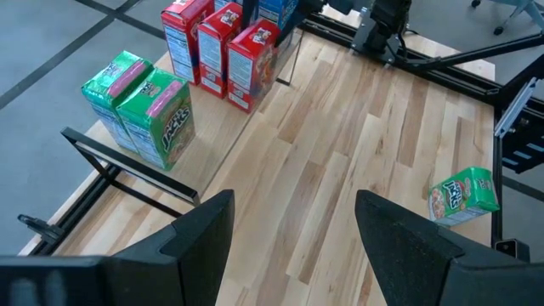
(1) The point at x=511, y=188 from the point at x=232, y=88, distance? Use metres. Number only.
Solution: 1.971
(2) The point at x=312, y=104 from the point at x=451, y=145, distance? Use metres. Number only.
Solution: 0.353
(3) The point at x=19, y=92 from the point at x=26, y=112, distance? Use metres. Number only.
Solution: 0.162
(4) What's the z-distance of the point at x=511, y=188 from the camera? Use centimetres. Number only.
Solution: 165.2
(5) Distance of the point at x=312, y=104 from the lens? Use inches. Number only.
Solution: 26.3
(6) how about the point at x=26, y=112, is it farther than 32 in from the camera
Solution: Yes
